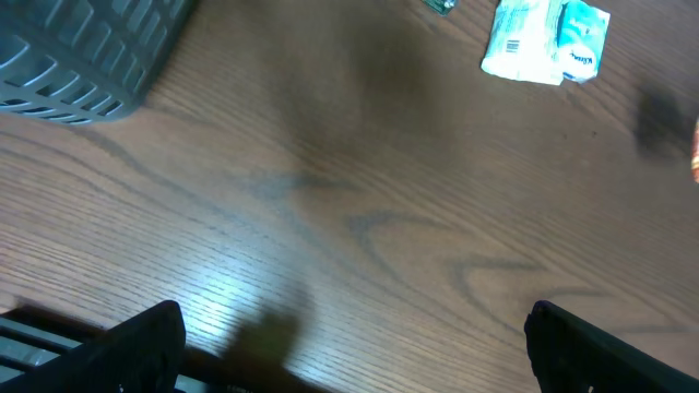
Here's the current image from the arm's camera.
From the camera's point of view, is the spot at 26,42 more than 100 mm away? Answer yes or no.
yes
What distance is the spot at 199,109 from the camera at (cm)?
31.5 cm
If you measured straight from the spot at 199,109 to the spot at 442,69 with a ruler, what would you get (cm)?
24.2 cm
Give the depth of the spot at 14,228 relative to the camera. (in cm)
28.2 cm
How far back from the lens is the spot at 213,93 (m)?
0.318 m
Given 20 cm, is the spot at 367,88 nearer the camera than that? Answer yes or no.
no
